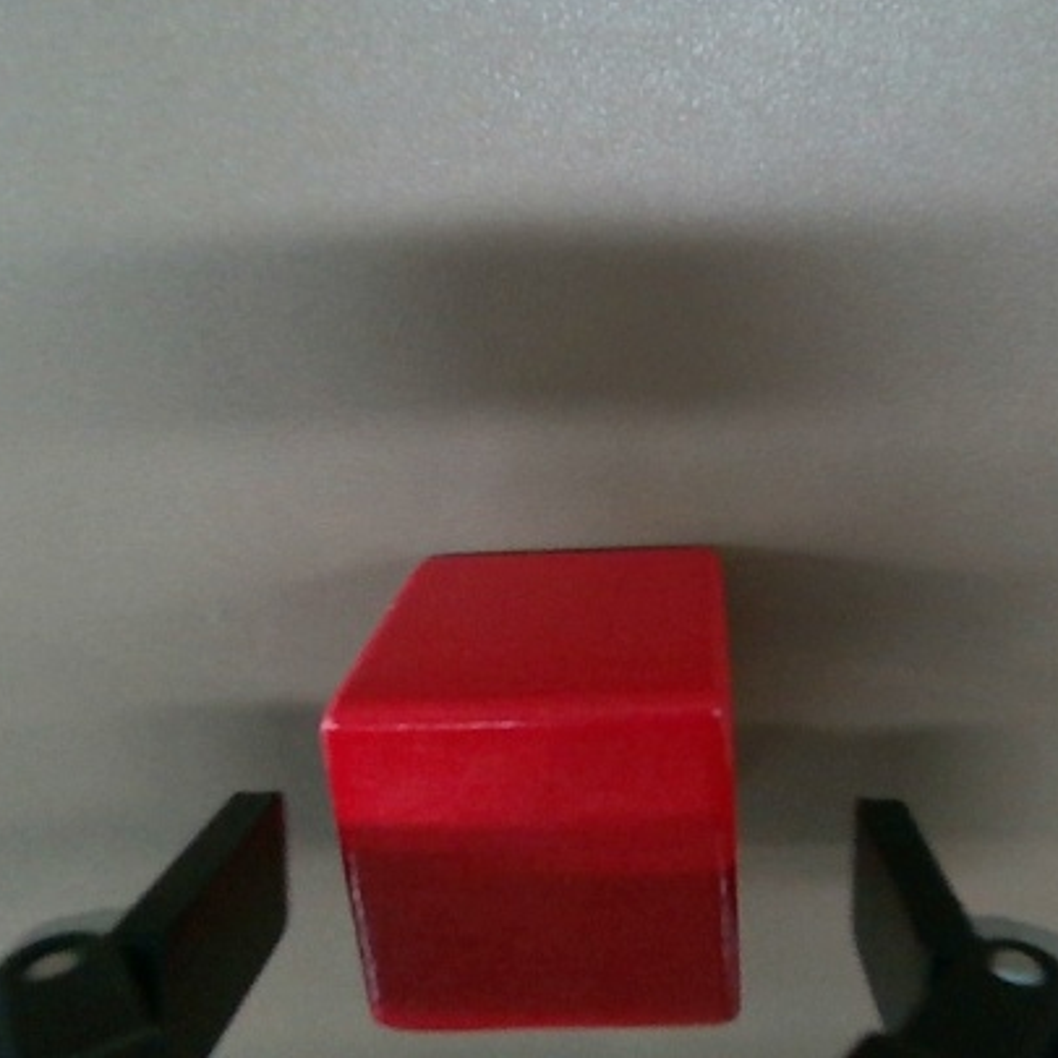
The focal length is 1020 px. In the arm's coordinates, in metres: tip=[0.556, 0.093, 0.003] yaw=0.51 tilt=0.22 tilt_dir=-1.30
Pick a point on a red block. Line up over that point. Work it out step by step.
Red block: at (542, 813)
Where the gripper would land: (571, 825)
Gap right in the image: about 0.001 m
Gap up in the image: about 0.028 m
Image right, in the arm's axes = (cos(yaw), sin(yaw)) = (cos(0.51), sin(0.51)) = (0.873, 0.488)
Image up, in the arm's axes = (-sin(yaw), cos(yaw)) = (-0.488, 0.873)
Move = gap right * image right + gap up * image up = 0.001 * (0.873, 0.488) + 0.028 * (-0.488, 0.873) = (-0.013, 0.025) m
New position = tip + move = (0.556, 0.093) + (-0.013, 0.025) = (0.543, 0.118) m
Length of the move = sqrt((-0.013)^2 + 0.025^2) = 0.028 m
Lined up to begin with (within 0.02 m)? 0.028 >= 0.02, so no
